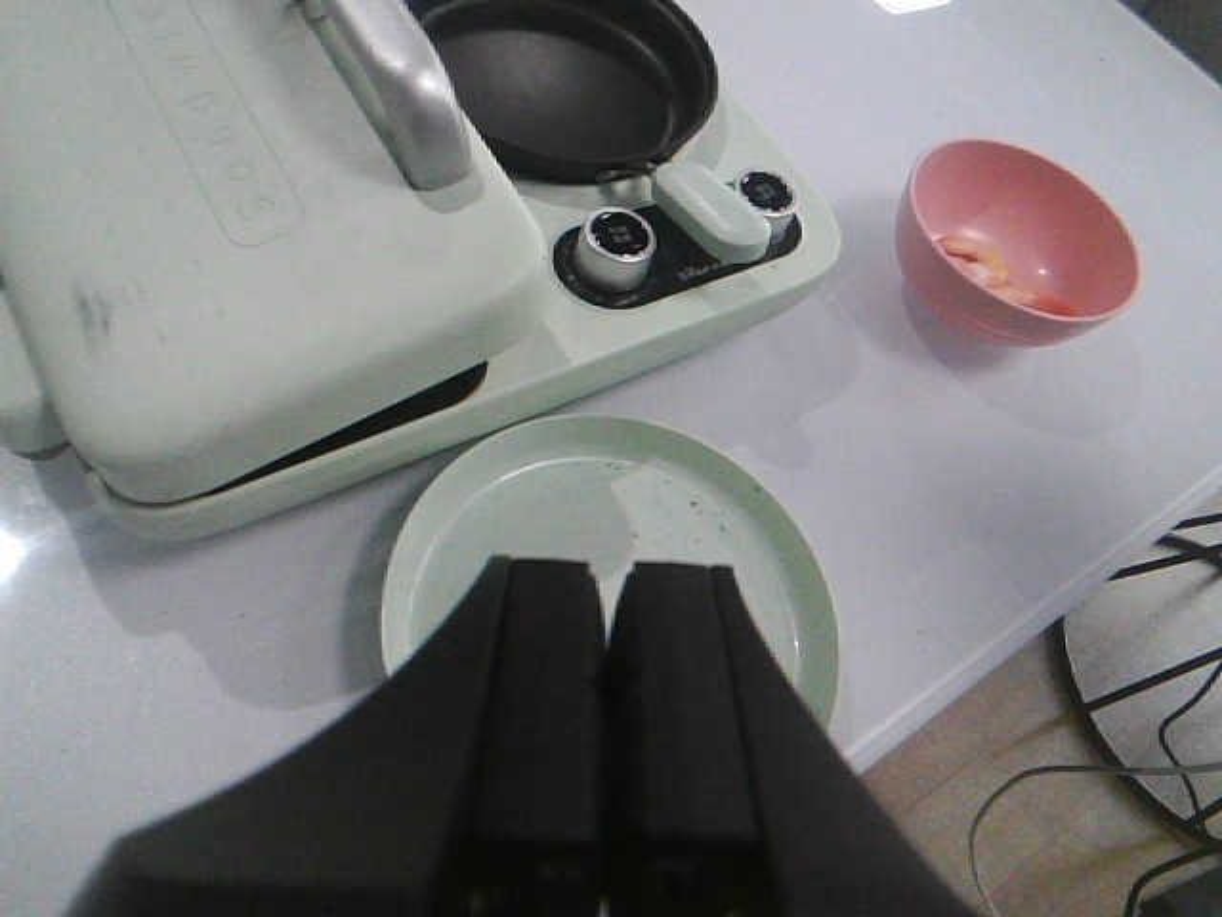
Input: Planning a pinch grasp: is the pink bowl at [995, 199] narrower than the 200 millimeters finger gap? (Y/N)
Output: Y
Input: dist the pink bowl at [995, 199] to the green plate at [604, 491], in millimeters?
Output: 318
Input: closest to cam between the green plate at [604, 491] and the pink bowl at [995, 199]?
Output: green plate
